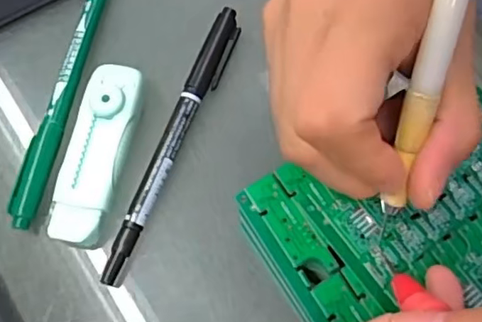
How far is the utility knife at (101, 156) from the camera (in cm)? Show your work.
Edge pixels: (122, 65), (66, 243)
Physical size across the line of sight ≈ 8.5 cm
Size in pixels = √((122 - 66)² + (243 - 65)²) = 187 px
Focal length ≈ 550 px
Depth = focal length × physical size / size in pixels = 550 × 8.5 / 187 = 25.0 cm
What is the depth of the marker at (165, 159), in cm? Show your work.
Edge pixels: (236, 12), (106, 285)
Physical size across the line of sight ≈ 14.0 cm
Size in pixels = √((236 - 106)² + (285 - 12)²) = 302 px
Depth = focal length × physical size / size in pixels = 550 × 14.0 / 302 = 25.5 cm
